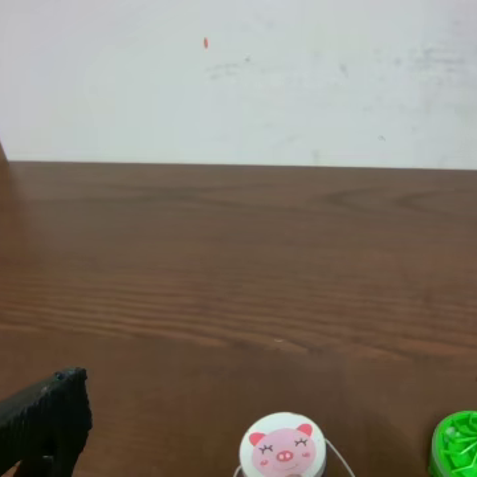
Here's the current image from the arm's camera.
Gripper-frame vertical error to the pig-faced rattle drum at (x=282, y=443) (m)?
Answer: 0.144 meters down
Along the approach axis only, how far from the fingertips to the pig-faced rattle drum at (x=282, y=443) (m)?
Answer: 0.101 meters
